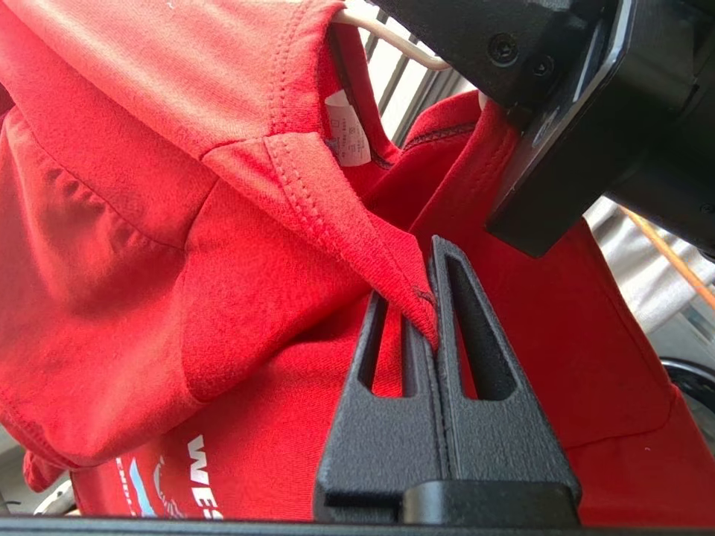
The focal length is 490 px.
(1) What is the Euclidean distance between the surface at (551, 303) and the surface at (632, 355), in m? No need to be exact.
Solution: Around 0.04 metres.
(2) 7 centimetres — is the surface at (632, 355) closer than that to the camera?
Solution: No.
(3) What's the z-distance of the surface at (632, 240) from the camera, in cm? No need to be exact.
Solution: That's 41 centimetres.
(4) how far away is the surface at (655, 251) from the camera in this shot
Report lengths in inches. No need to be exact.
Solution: 16 inches, roughly.
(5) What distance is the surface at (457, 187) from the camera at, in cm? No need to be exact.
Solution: Estimated at 16 centimetres.
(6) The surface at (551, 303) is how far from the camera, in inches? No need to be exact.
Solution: It's 7 inches away.
